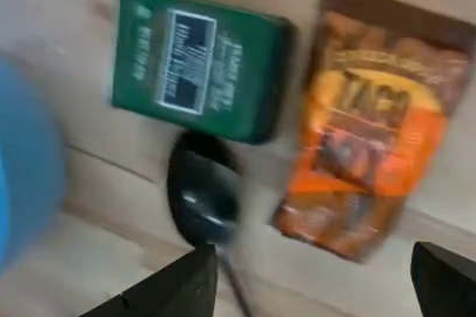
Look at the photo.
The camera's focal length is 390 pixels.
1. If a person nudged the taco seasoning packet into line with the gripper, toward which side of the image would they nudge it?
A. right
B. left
B. left
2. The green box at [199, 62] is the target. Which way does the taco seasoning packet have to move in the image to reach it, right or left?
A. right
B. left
B. left
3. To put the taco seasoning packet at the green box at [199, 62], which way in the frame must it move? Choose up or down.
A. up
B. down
A. up
